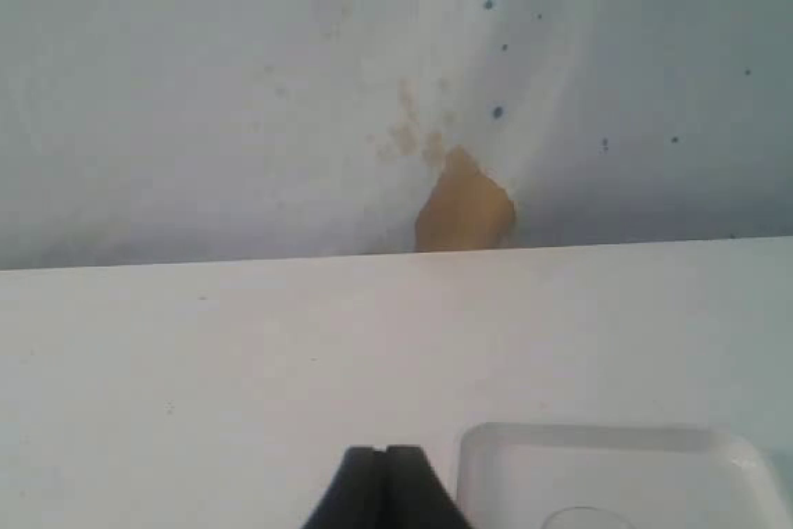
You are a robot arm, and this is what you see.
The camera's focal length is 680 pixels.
**Do we move right or left to line up with the tray @ x=708, y=488? Format: JSON**
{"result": "right"}

**How far is the tray @ x=708, y=488 from where the picture was taken? In centimeters, please. Roughly is fine. Format: JSON**
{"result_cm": 38}

**What up/down adjustment of the end effector, in its own frame, centers it on the tray @ x=708, y=488? In centimeters, please. Roughly is fine. Format: JSON Count up as positive.**
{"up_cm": -16}

